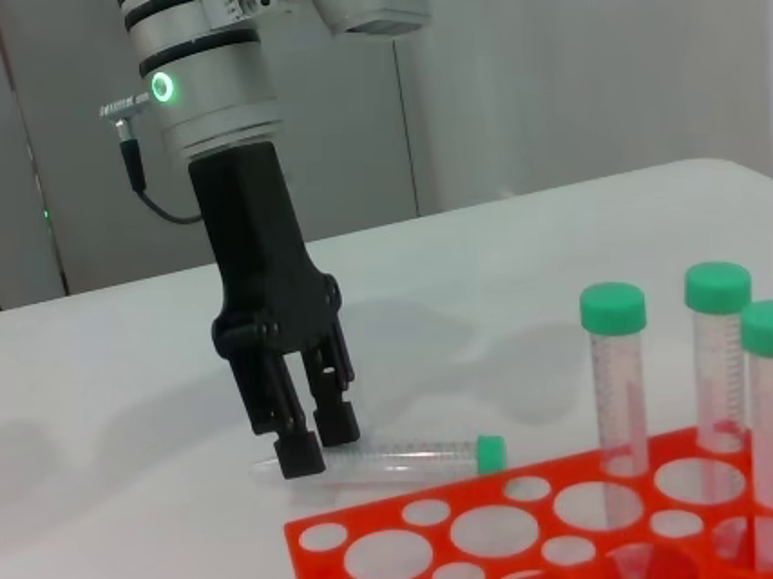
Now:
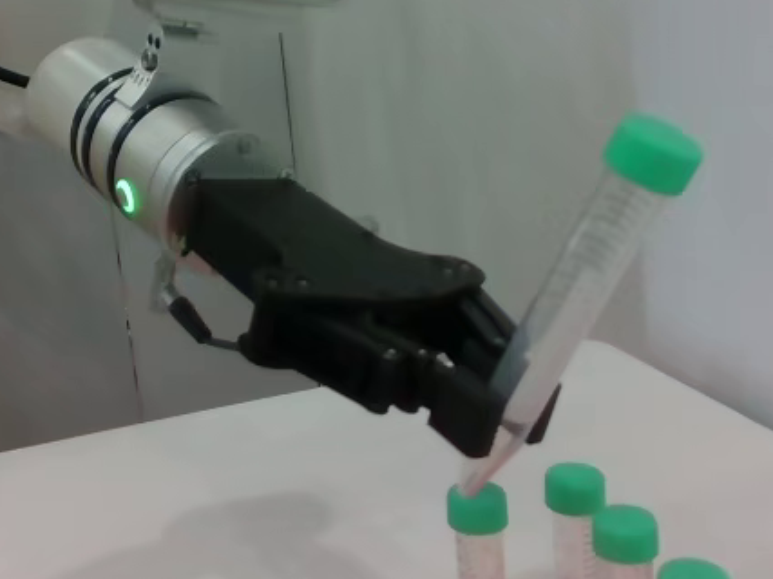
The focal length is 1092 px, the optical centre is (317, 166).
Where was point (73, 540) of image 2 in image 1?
[195, 364]
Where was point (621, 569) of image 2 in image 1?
[772, 364]
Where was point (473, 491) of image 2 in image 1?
[608, 293]
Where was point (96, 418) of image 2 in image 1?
[206, 264]
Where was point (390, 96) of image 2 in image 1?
out of view
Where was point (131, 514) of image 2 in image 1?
hidden
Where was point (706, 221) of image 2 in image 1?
out of view
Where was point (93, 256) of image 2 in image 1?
hidden
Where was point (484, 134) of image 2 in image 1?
out of view
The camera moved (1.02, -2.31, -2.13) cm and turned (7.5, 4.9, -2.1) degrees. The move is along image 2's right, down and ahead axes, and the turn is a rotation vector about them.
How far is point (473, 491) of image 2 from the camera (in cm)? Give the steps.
Match in image 1: (608, 293)
Lens distortion: small
With the camera's turn undone = (608, 293) rotated by (-7.5, -4.9, 2.1) degrees = (508, 446)
Shift in y = 446 - 491 = -45 px
Pixels from centre = 446 - 166 = 280 px
Depth = (focal length · move down - pixels from centre · move ahead) / shift = (1092 · (-2.31) - 280 · (-2.13)) / (-45) = (-2522.52 - (-596.4)) / (-45) = -1926.12 / (-45) = 42.8 cm
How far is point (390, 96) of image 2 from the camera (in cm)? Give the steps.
Match in image 1: out of view, so can't triangulate
Estimated depth ≈ 143.8 cm
